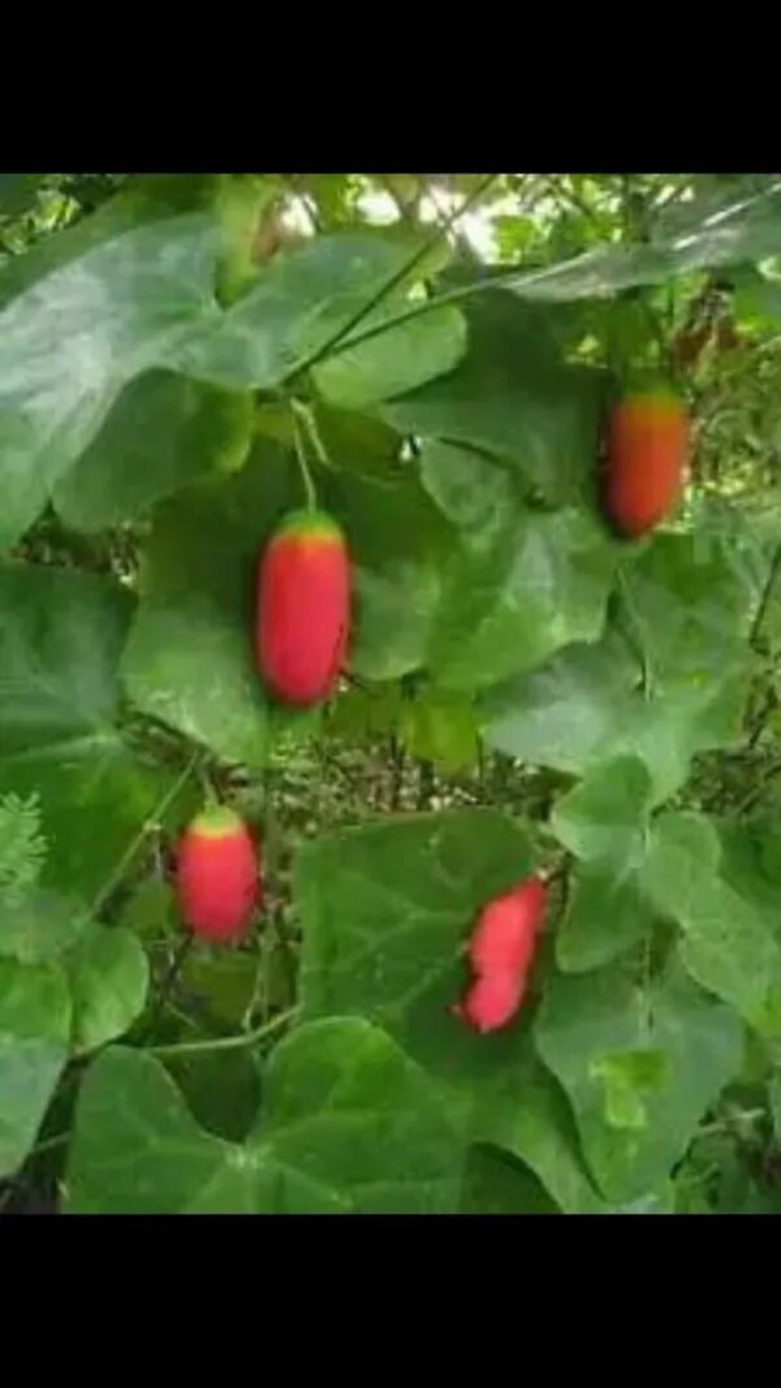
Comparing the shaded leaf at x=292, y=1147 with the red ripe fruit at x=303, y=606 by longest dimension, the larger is the shaded leaf.
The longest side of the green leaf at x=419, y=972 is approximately 4 inches.
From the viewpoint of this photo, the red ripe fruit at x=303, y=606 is 30 inches away.
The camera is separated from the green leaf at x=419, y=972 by 32 inches.
